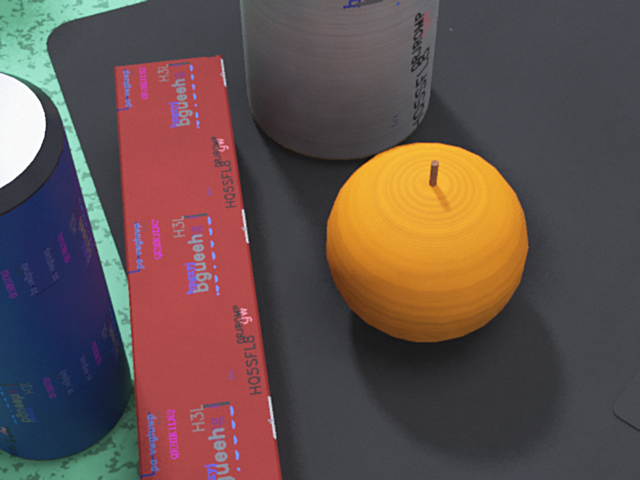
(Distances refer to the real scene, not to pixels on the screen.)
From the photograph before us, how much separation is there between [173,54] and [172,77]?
7.1 cm

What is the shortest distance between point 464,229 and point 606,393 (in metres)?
0.083

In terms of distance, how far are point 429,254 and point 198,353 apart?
0.255ft

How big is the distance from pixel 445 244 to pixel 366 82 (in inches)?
3.35

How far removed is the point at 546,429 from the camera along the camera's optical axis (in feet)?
1.274

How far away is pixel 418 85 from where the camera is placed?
0.441 metres

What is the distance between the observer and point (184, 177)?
398 millimetres

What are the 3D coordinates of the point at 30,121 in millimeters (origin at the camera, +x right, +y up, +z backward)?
(-73, 30, -294)

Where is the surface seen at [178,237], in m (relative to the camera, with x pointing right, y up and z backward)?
(-0.047, 0.001, -0.383)

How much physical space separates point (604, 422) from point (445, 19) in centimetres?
20.0

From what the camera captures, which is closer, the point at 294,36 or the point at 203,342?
the point at 203,342

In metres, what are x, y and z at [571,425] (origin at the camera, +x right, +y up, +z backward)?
(0.084, -0.062, -0.389)

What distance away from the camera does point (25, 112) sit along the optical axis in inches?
11.64

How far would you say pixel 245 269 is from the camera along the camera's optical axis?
37.5 centimetres

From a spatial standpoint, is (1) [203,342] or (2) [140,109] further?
(2) [140,109]

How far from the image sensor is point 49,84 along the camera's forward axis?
48.7 cm

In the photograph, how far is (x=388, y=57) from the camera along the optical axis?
415mm

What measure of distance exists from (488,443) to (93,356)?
133 mm

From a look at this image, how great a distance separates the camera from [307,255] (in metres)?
0.431

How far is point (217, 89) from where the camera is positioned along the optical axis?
1.387 feet
